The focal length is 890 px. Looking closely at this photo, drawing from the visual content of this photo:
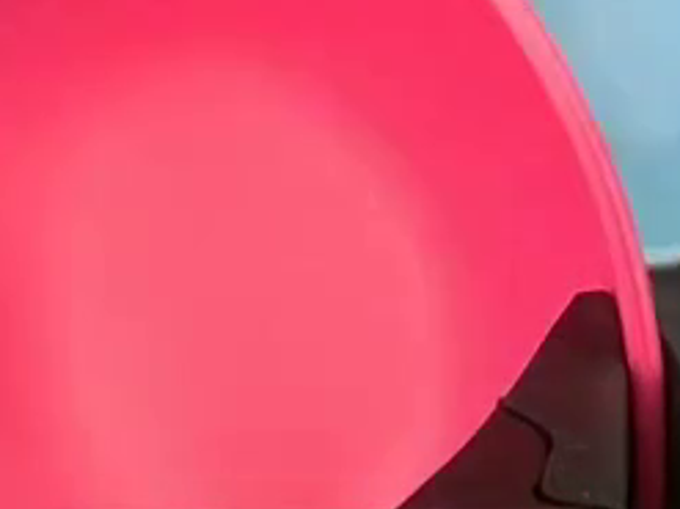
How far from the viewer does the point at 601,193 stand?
8.7cm

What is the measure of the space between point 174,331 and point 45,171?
0.109 ft

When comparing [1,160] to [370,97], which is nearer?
[370,97]

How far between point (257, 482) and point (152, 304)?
34 millimetres

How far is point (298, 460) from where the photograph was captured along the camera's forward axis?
152mm

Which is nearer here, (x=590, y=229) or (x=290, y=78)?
(x=590, y=229)

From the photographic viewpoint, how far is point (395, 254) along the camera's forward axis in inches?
5.59

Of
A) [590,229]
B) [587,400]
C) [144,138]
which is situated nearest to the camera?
[587,400]

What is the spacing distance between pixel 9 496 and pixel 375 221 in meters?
0.07

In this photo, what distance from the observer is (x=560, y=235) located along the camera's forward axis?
109 millimetres

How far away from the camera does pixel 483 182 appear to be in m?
0.12

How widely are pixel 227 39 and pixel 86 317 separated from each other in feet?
0.18

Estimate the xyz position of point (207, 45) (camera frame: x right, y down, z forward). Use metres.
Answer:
(-0.019, -0.032, 0.143)

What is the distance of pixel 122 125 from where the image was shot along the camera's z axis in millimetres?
154

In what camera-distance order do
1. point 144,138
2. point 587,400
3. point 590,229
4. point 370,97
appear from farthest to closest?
point 144,138 > point 370,97 > point 590,229 > point 587,400

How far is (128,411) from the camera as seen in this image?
0.16 meters

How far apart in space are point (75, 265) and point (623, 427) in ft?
0.37

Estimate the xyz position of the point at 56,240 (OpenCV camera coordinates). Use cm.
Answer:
(-4.5, -0.3, 16.1)

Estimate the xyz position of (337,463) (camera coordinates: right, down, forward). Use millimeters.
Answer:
(0, 33, 150)

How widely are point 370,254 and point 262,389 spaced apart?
0.096ft

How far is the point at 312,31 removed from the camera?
0.13 m

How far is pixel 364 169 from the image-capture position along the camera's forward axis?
14.1 cm

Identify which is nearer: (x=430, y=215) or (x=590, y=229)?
(x=590, y=229)
